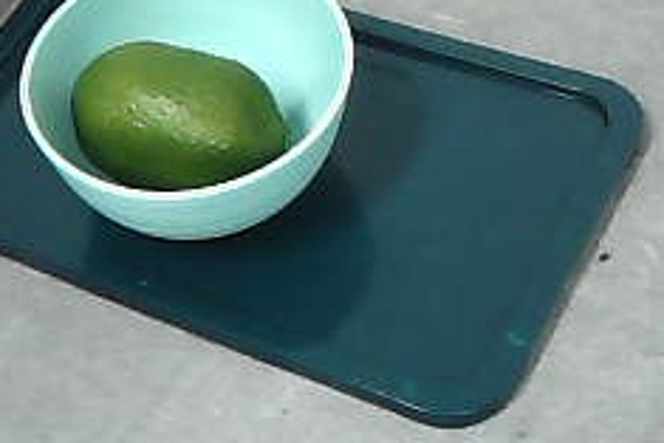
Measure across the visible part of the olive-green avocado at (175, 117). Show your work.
Real size ≈ 7.5 cm
Endpoints: (74, 117), (281, 117)
Size in the image = 281 - 74 = 207 px
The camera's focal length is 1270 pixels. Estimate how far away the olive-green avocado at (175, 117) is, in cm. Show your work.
Depth = focal length × real size / size in the image = 1270 × 7.5 / 207 = 46.0 cm
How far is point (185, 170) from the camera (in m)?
0.457
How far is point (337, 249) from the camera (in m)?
0.469
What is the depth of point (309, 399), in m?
0.442
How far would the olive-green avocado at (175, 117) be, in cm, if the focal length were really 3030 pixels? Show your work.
Depth = focal length × real size / size in the image = 3030 × 7.5 / 207 = 109.8 cm
